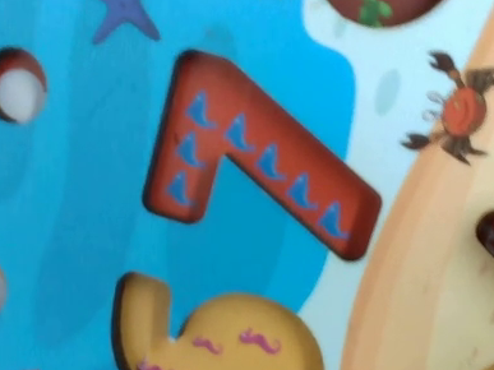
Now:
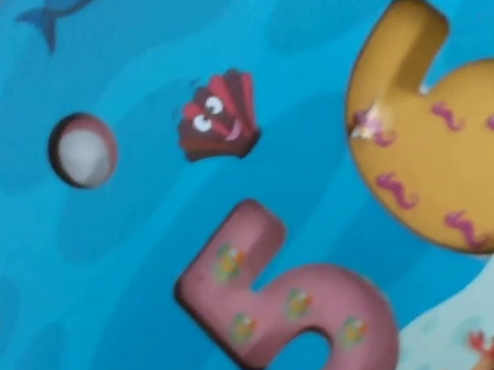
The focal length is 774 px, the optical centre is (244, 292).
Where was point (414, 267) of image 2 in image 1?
out of view
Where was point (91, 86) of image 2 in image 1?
out of view
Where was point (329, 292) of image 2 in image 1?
out of view
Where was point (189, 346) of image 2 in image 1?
out of view
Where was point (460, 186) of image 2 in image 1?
out of view
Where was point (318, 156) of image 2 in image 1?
out of view
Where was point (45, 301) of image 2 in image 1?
out of view
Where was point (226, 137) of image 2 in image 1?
out of view
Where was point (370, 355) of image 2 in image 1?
out of view
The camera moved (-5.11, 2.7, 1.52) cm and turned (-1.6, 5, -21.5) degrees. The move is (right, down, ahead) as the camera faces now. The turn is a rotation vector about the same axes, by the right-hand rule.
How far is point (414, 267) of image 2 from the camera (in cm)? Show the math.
Same point in image 1: out of view, so can't triangulate
Depth by eye ≈ 12.1 cm
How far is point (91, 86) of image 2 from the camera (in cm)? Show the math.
Same point in image 1: out of view, so can't triangulate
Depth by eye ≈ 12.4 cm
